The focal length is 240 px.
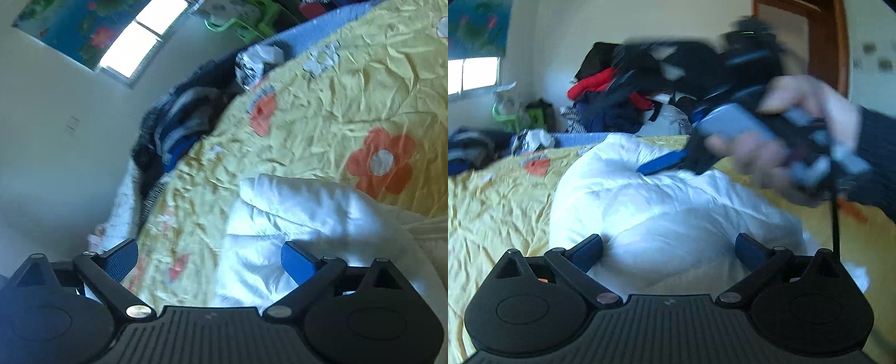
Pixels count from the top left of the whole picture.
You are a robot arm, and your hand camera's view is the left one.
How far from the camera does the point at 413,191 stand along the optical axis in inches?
7.33

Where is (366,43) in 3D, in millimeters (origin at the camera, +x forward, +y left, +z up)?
(319, -259, 248)

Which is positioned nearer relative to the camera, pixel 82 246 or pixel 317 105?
pixel 317 105

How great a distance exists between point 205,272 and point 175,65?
2039 mm

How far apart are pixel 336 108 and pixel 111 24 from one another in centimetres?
220.0

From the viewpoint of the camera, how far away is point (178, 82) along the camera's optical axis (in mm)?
2030

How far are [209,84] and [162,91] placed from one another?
134.7 cm

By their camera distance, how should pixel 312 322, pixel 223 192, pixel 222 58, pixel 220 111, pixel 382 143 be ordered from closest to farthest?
1. pixel 312 322
2. pixel 382 143
3. pixel 223 192
4. pixel 220 111
5. pixel 222 58

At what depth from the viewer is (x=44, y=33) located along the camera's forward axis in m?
1.401

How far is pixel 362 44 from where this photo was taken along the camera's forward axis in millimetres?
329

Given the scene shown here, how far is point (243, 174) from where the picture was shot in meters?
0.455

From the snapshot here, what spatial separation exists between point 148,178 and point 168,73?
1371 mm

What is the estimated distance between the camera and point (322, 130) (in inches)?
13.28

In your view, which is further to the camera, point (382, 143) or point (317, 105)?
point (317, 105)

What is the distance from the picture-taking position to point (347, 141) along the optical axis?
0.948 ft

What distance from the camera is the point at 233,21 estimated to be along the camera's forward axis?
1.605 m

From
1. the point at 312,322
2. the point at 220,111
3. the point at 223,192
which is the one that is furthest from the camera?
the point at 220,111

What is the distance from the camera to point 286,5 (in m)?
1.656

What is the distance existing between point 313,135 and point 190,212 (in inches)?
12.88

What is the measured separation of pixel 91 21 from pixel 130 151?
1.316m

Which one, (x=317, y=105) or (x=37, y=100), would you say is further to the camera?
(x=37, y=100)

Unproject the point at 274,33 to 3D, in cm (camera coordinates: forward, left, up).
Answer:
(166.4, -43.2, 121.9)

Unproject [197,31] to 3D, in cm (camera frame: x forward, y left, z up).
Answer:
(196.0, 23.3, 143.4)
